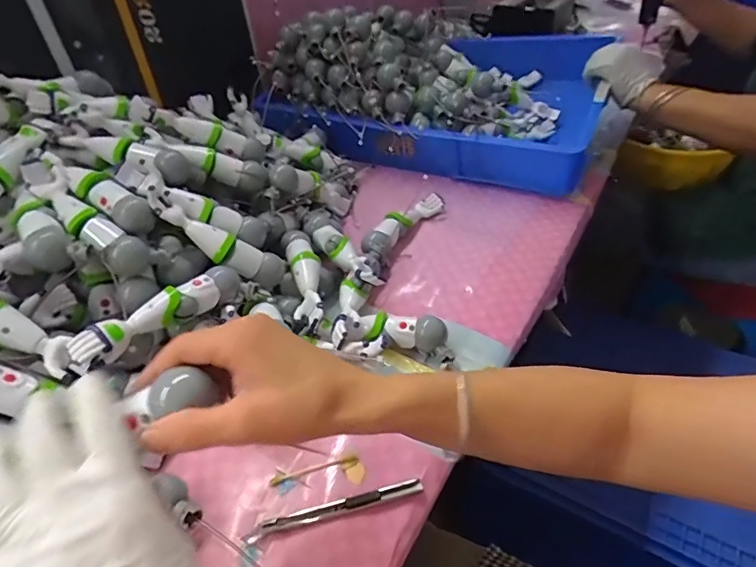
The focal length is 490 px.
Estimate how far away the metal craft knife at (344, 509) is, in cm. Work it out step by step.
Edge pixels: (245, 536), (422, 482)
Actual size across the line of sight ≈ 14.2 cm
Size in the image = √((422 − 245)² + (536 − 482)²) = 185 px
Distance from the camera = focal length × actual size ÷ size in the image = 490 × 14.2 ÷ 185 = 37.6 cm
